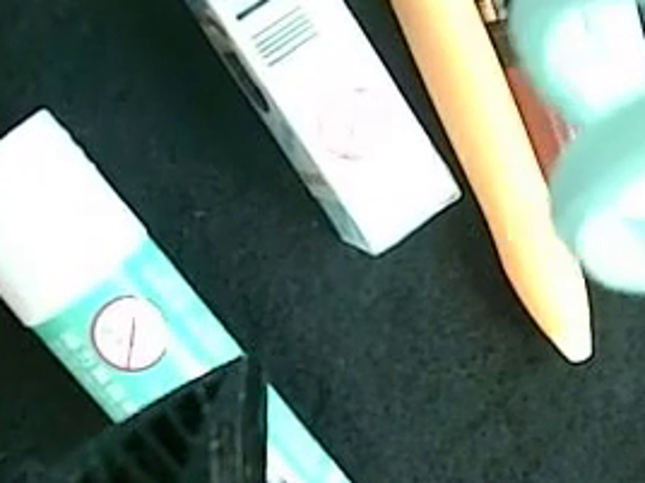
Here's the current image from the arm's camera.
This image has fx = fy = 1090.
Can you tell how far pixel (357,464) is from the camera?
180 mm from the camera.
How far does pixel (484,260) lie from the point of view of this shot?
The depth is 184 mm.
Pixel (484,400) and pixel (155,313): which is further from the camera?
Pixel (484,400) lies farther out.
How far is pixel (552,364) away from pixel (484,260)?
I'd say 23 mm.
